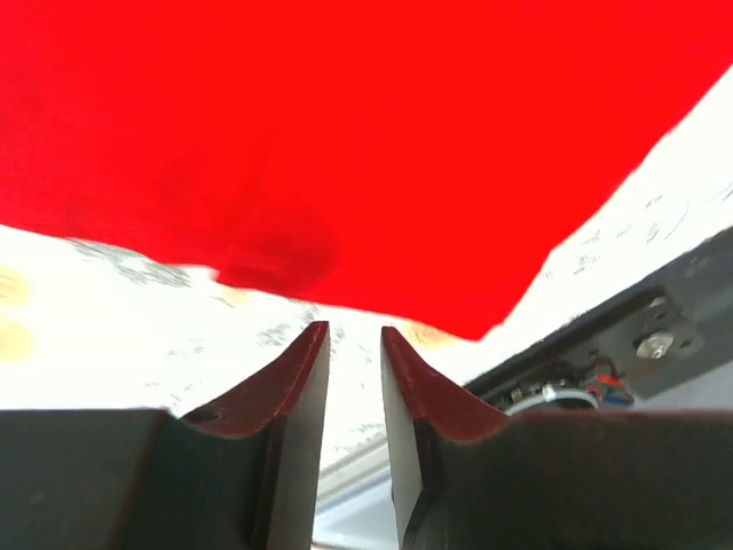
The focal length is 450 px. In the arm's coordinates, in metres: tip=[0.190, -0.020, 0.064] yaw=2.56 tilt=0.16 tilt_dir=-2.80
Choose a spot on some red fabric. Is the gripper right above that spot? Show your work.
Red fabric: pixel (380, 155)
Spot straight below the gripper: (343, 240)
Gap right in the image ≈ 0.014 m
Gap up in the image ≈ 0.039 m
Image right, in the arm's axes = (cos(yaw), sin(yaw)) = (cos(2.56), sin(2.56)) = (-0.836, 0.549)
Image up, in the arm's axes = (-sin(yaw), cos(yaw)) = (-0.549, -0.836)
Move = gap right · image right + gap up · image up = 0.014 · (-0.836, 0.549) + 0.039 · (-0.549, -0.836) = (-0.033, -0.025) m
New position = tip + move = (0.190, -0.020) + (-0.033, -0.025) = (0.157, -0.045) m
Distance to move = √((-0.033)² + (-0.025)²) = 0.041 m
Lined up (within 0.02 m)? 0.041 ≥ 0.02, so no
